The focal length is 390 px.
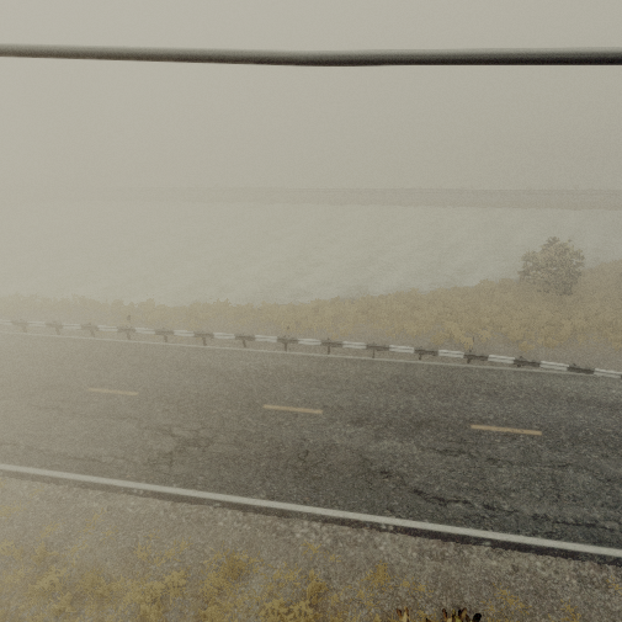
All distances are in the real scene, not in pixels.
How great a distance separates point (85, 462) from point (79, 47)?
14128mm

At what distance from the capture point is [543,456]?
40.6 ft

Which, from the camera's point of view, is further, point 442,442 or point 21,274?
point 21,274

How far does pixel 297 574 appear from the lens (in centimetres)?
1018

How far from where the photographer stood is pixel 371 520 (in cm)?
1120

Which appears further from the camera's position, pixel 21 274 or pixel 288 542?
pixel 21 274

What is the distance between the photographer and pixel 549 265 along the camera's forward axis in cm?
2096

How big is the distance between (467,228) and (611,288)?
14531mm

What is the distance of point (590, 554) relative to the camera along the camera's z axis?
32.9 feet

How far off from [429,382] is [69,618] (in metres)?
12.5

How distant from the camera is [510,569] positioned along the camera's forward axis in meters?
10.0

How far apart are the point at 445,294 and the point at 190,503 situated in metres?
16.5

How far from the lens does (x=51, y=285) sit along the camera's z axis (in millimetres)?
28464

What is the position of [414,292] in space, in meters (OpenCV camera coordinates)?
(6.11, -1.17, 22.81)

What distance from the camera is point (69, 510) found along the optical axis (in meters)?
12.3

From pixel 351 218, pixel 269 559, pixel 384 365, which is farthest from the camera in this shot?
pixel 351 218

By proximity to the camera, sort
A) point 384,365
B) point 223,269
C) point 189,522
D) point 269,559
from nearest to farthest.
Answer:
1. point 269,559
2. point 189,522
3. point 384,365
4. point 223,269

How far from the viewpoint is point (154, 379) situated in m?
17.0
